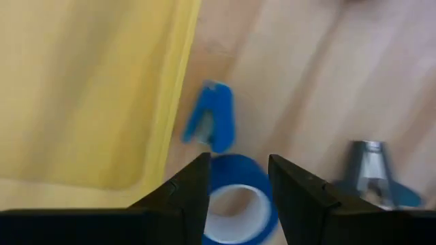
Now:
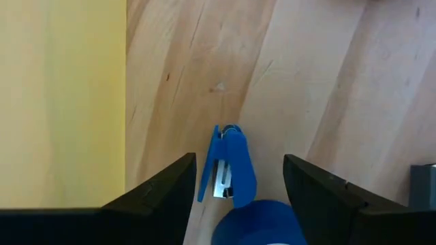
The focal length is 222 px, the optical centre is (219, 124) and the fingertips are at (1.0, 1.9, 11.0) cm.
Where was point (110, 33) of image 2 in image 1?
out of view
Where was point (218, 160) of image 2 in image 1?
[206, 110]
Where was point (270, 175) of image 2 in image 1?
[246, 133]
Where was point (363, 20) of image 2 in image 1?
[337, 20]
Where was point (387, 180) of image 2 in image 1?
[334, 149]
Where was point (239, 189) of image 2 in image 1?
[219, 138]
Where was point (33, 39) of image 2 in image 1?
out of view
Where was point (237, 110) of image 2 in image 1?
[226, 71]
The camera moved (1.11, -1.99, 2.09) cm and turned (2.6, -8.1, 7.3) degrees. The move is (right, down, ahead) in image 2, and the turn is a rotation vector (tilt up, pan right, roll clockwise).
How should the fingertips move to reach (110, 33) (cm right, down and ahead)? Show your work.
Match in image 1: out of view, so can't triangulate
Estimated depth ≈ 10.1 cm
Right of the camera ≈ -5.1 cm
Down from the camera ≈ -4.2 cm
From the fingertips = (right, down, depth) − fingertips = (-5.1, -4.2, 10.1) − (1.0, 1.9, 11.0) = (-6.1, -6.1, -0.9) cm
If I closed now, would that point be between the fingertips? no
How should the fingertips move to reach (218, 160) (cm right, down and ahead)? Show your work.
Match in image 1: (206, 110)
Lens distortion: small
Without the rotation = (206, 110) rotated by (-2.6, 8.1, -7.3) degrees = (236, 120)
Shift in y = 120 − 160 = -40 px
Pixels from centre = 120 − 124 = -4 px
Depth = (focal length × move down − pixels from centre × move ahead) ÷ shift = (222 × (-1.99) − (-4) × 2.09) ÷ (-40) = (-441.78 − (-8.36)) ÷ (-40) = -433.42 ÷ (-40) = 10.8 cm
Right of the camera = (x − centre x) × depth ÷ focal length = (218 − 219) × 10.8 ÷ 222 = 0.0 cm
Down from the camera = (y − centre y) × depth ÷ focal length = (160 − 124) × 10.8 ÷ 222 = 1.8 cm
From the fingertips = (right, down, depth) − fingertips = (0.0, 1.8, 10.8) − (1.0, 1.9, 11.0) = (-1.0, -0.1, -0.2) cm
If I closed now, would that point be between the fingertips? yes
